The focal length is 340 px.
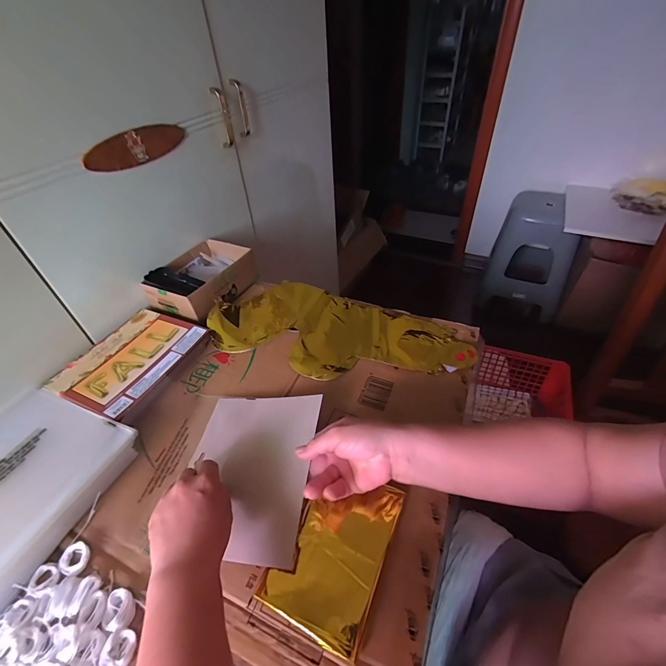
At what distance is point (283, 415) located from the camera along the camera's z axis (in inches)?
17.71

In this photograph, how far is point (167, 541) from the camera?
28.8 cm

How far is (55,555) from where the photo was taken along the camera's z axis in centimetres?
36.5

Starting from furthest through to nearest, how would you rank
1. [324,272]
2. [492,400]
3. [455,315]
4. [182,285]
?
[455,315]
[324,272]
[492,400]
[182,285]

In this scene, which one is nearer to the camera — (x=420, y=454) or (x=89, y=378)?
(x=420, y=454)

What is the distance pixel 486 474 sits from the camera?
33.5cm

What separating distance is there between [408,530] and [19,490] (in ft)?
1.484

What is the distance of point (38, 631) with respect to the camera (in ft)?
1.020

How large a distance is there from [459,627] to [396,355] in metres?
0.389

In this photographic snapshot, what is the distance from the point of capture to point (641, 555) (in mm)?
217

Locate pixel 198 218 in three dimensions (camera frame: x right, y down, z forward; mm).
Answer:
(-323, -273, 805)

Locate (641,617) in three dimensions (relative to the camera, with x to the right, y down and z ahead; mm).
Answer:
(179, 165, 195)

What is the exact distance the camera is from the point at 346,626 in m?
0.305

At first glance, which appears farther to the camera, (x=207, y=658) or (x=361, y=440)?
(x=361, y=440)

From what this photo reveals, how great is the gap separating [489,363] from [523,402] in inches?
5.71

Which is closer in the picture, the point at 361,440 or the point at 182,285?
the point at 361,440

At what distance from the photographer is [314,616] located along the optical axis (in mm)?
310

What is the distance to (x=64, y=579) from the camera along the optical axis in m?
0.339

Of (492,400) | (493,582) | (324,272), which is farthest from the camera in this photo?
(324,272)

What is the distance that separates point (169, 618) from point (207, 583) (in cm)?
3.4

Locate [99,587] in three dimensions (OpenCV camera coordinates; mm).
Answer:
(-234, 255, 337)

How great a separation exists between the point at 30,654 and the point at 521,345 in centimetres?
216.2

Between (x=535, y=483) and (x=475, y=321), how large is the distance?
179.3 centimetres
